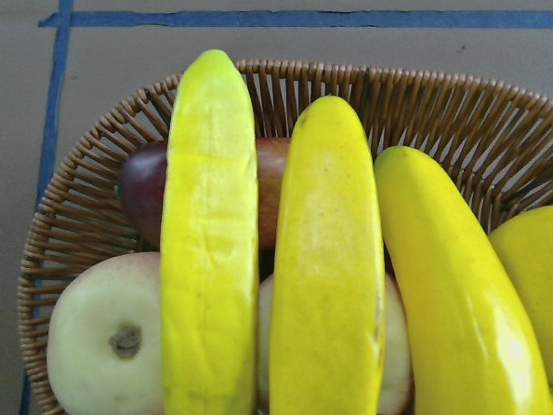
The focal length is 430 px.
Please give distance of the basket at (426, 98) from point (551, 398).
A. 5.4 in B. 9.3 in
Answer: A. 5.4 in
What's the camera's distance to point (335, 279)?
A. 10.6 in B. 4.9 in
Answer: B. 4.9 in
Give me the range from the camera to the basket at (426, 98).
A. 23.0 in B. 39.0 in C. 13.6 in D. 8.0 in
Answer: D. 8.0 in
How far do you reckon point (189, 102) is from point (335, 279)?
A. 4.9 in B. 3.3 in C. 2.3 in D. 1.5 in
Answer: B. 3.3 in
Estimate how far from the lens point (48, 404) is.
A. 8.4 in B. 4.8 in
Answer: A. 8.4 in
